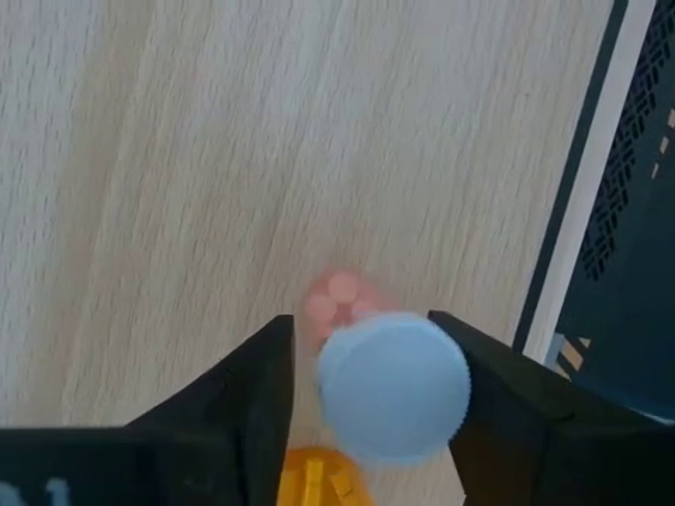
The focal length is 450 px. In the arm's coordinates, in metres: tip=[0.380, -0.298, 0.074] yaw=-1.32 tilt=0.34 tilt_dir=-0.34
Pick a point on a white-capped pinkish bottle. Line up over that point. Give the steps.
White-capped pinkish bottle: pixel (395, 390)
Going straight down, the gripper lands at: (360, 332)
Error right in the image: about -0.003 m
Error up in the image: about -0.002 m
Image right, in the arm's axes = (cos(yaw), sin(yaw)) = (cos(-1.32), sin(-1.32)) = (0.248, -0.969)
Image up, in the arm's axes = (-sin(yaw), cos(yaw)) = (0.969, 0.248)
Move = error right * image right + error up * image up = -0.003 * (0.248, -0.969) + (-0.002) * (0.969, 0.248) = (-0.003, 0.002) m
Goal = tip + move = (0.380, -0.298) + (-0.003, 0.002) = (0.377, -0.296) m
Distance to move = sqrt((-0.003)^2 + 0.002^2) = 0.004 m
Lined up before the move (within 0.02 m)? 0.004 < 0.02, so yes
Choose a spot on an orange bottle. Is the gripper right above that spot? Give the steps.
Orange bottle: pixel (318, 479)
Going straight down, the gripper lands at: (360, 332)
Error right in the image: about -0.006 m
Error up in the image: about -0.049 m
Image right, in the arm's axes = (cos(yaw), sin(yaw)) = (cos(-1.32), sin(-1.32)) = (0.248, -0.969)
Image up, in the arm's axes = (-sin(yaw), cos(yaw)) = (0.969, 0.248)
Move = error right * image right + error up * image up = -0.006 * (0.248, -0.969) + (-0.049) * (0.969, 0.248) = (-0.049, -0.006) m
Goal = tip + move = (0.380, -0.298) + (-0.049, -0.006) = (0.331, -0.304) m
Distance to move = sqrt((-0.049)^2 + (-0.006)^2) = 0.049 m
Lined up (within 0.02 m)? 0.049 >= 0.02, so no
